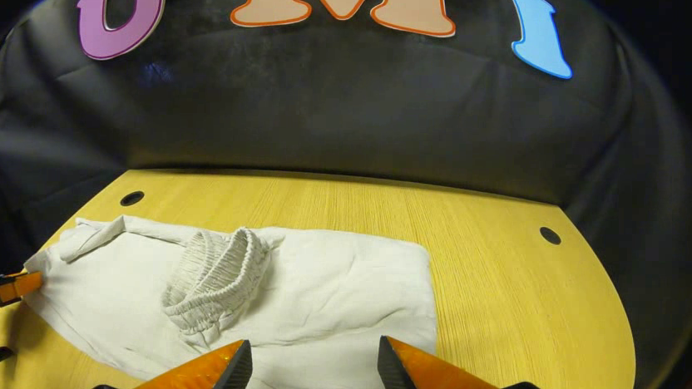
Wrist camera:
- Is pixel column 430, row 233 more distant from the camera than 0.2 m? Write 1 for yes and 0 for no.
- 1
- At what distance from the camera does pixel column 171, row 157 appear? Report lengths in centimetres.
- Roughly 50.1 cm.
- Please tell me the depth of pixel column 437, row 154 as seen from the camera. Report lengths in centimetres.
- Roughly 49.2 cm.
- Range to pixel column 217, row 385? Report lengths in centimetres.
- Roughly 7.2 cm.
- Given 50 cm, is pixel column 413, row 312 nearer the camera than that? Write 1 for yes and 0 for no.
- 1
